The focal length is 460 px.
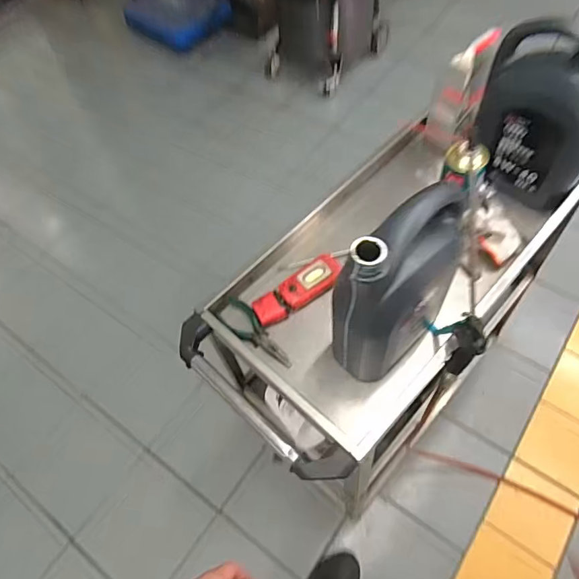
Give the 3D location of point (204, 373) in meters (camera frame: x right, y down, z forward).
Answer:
(-0.131, 0.129, 0.714)

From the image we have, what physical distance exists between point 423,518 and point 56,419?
4.224 feet

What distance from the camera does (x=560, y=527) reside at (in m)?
1.24

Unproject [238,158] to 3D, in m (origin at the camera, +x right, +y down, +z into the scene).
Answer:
(-0.251, -0.648, 2.300)

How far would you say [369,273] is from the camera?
506 mm

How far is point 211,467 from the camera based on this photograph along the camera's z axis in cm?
153.3

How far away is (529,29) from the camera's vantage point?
28.57 inches

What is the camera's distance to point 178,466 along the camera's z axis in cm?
151.8

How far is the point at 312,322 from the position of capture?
0.78 m

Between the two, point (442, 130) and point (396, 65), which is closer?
point (442, 130)

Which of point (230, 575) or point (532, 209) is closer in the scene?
point (230, 575)

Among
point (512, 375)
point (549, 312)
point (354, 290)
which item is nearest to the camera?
point (354, 290)

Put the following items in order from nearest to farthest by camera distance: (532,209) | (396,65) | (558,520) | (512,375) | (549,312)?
(532,209), (558,520), (512,375), (549,312), (396,65)

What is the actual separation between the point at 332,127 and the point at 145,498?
1.82m

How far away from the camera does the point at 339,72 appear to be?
226.7 centimetres

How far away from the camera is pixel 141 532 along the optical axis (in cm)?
146.0

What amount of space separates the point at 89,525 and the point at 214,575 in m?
1.06

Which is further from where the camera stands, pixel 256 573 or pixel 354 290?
pixel 256 573

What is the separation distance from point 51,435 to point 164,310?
646 mm

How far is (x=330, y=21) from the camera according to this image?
207.7 cm

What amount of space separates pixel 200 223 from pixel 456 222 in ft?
5.46

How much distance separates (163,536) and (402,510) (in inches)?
29.67

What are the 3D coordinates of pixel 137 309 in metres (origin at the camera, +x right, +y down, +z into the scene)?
(-0.659, 0.086, 2.023)
